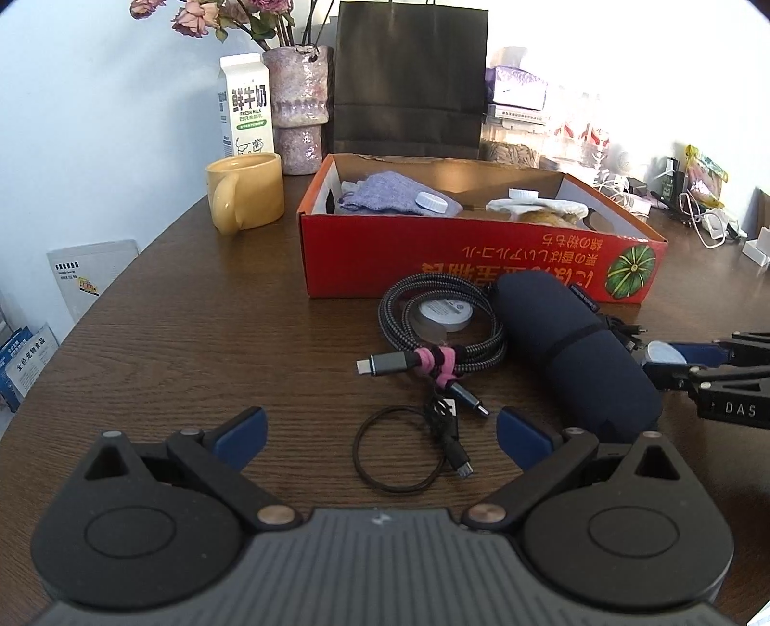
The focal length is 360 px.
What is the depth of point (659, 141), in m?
0.606
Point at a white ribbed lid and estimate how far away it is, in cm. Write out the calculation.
Pixel: (426, 201)
Edges: (416, 196), (446, 209)
Size in pixels = sqrt((446 - 416)^2 + (209 - 196)^2) = 33 px
True size ≈ 2.9 cm
Distance = focal length * true size / size in pixels = 360 * 2.9 / 33 = 31.6 cm
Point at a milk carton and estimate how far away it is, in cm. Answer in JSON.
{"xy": [244, 85], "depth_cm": 44.1}
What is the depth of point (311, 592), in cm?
4.0
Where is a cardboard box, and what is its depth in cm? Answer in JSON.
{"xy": [351, 255], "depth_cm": 25.4}
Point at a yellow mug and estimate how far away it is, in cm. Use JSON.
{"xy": [244, 183], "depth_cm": 35.8}
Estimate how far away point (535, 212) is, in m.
0.292
